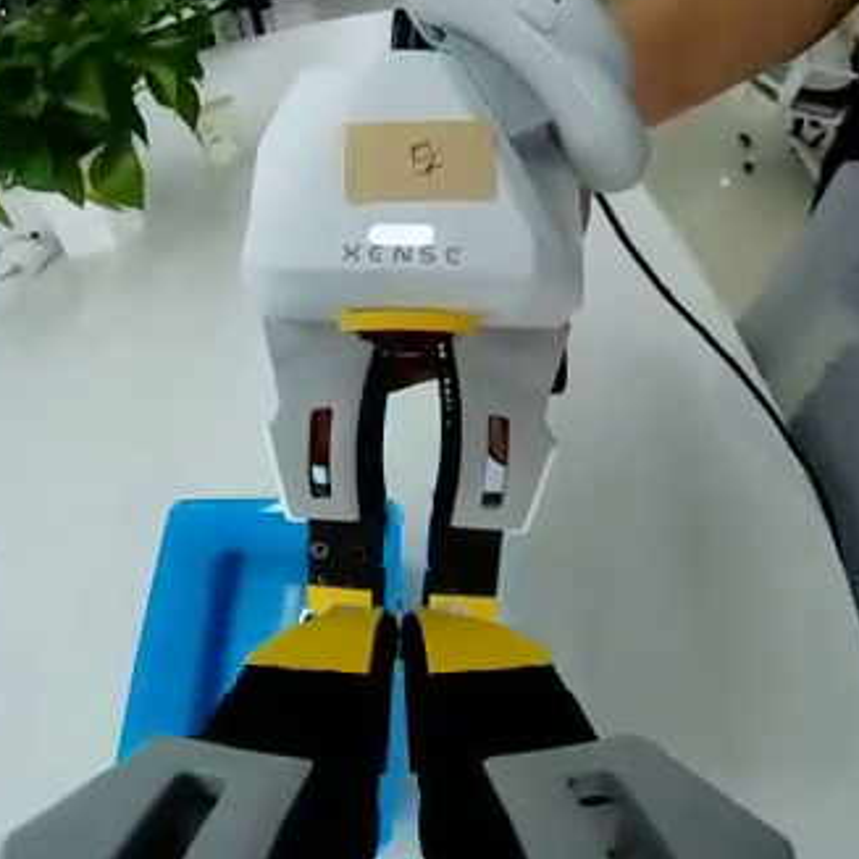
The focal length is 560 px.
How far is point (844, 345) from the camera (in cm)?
29.2
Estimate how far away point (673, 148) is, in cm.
207.6
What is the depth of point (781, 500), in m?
0.267
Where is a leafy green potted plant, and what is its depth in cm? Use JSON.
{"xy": [43, 114], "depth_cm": 42.4}
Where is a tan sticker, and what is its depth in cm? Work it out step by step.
Location: (397, 161)
Opposite edges: (345, 162), (495, 162)
Apparent size = 495 - 345 = 150 px
Actual size ~ 2.5 cm
Depth = focal length * actual size / apparent size = 560 * 2.5 / 150 = 9.3 cm
